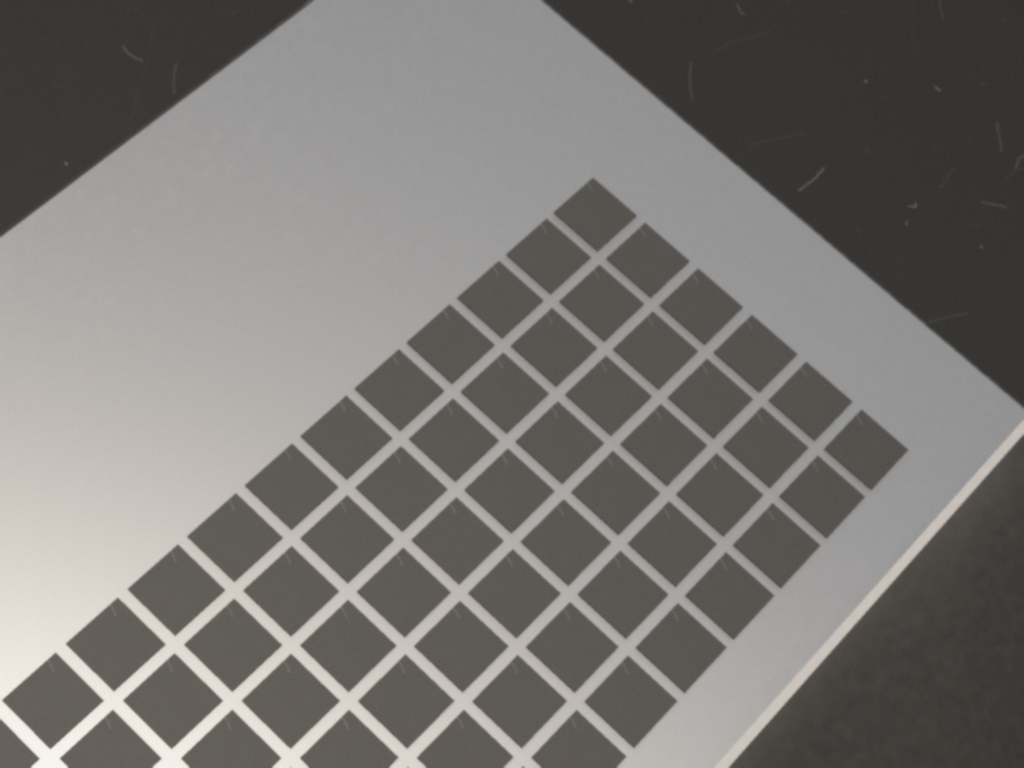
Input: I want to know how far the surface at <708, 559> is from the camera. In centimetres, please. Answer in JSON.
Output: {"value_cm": 48.4}
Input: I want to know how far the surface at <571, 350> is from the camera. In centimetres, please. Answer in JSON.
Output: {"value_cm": 50.2}
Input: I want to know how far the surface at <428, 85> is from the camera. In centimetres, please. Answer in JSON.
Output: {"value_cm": 53.2}
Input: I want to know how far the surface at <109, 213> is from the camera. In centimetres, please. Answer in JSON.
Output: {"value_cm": 49.9}
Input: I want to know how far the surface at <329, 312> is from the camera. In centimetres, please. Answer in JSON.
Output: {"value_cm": 49.7}
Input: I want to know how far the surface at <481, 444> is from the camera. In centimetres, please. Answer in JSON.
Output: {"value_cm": 48.6}
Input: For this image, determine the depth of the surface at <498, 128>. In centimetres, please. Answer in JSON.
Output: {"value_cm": 52.9}
